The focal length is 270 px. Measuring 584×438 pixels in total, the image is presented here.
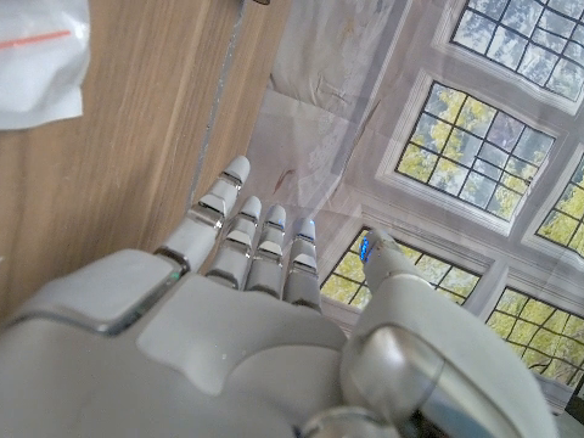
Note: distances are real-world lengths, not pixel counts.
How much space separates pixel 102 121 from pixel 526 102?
68.7cm

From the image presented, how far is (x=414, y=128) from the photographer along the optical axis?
531mm

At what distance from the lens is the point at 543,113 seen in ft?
1.777

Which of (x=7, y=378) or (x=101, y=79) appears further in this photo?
(x=101, y=79)

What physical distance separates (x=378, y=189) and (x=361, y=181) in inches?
1.45

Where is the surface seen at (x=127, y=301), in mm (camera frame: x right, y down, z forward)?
(-40, 18, 63)

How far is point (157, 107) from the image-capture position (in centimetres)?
17.7

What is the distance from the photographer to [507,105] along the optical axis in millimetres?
533

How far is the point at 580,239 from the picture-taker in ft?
1.966

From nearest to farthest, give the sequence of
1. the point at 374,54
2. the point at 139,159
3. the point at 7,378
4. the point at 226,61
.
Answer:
1. the point at 7,378
2. the point at 139,159
3. the point at 226,61
4. the point at 374,54

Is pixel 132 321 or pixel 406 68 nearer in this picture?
pixel 132 321

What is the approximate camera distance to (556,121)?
54.6 centimetres

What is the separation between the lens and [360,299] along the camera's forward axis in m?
0.583

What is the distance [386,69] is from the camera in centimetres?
51.9

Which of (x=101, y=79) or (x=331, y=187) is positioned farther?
(x=331, y=187)

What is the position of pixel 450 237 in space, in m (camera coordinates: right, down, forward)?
(0.324, 0.037, 0.567)

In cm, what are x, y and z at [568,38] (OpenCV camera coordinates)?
(50.2, -30.2, 52.4)

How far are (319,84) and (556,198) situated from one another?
527 mm

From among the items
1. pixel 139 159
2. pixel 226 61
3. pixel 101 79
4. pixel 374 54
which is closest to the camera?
pixel 101 79

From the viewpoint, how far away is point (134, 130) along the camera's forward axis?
0.160 metres

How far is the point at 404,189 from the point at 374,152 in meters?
0.091

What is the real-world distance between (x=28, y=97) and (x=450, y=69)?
0.613 metres

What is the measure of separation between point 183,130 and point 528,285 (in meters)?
0.744
